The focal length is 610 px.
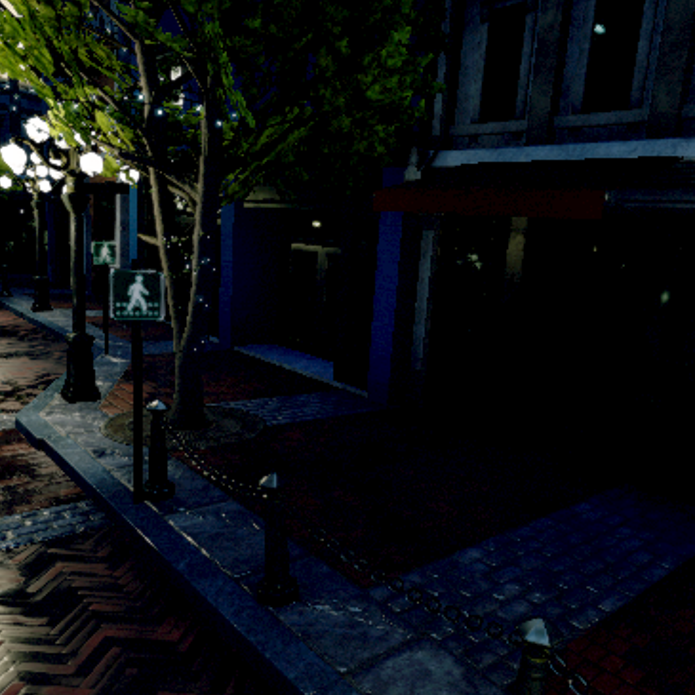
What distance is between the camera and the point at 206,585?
13.9ft

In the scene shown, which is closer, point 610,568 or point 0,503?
point 610,568

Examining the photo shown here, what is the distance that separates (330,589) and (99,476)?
2.87 metres

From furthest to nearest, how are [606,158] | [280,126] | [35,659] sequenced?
[280,126] → [606,158] → [35,659]

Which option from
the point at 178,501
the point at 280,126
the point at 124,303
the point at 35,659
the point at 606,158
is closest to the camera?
the point at 35,659

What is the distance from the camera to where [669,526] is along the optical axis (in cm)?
537

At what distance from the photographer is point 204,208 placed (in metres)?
7.11

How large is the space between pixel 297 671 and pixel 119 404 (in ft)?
19.8

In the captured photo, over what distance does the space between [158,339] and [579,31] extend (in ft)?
33.4

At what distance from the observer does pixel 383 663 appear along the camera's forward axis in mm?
3442

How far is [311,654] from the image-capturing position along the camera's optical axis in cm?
352

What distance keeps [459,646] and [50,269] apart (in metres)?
24.1

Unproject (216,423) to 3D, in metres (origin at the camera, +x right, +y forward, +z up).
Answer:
(-1.57, 7.95, -0.98)

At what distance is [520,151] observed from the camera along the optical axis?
7.37m

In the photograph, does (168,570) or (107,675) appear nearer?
(107,675)

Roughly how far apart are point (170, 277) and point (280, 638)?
197 inches

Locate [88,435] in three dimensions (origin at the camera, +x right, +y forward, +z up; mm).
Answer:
(-2798, 7316, -1011)

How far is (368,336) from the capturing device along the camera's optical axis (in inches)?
394

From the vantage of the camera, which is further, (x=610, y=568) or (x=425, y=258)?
(x=425, y=258)

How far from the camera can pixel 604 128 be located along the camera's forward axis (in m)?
6.81

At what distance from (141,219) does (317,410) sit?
10097 mm

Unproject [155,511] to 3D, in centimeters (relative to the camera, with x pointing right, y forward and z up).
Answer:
(-157, 540, -140)

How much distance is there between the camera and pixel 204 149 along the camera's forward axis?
275 inches
